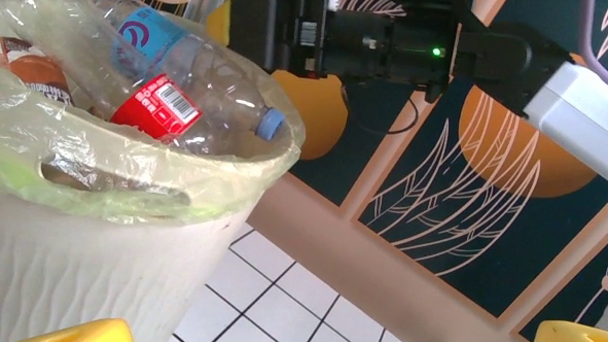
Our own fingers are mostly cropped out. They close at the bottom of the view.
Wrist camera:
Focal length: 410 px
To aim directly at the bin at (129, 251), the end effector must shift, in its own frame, down.
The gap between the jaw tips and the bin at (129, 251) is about 215mm.
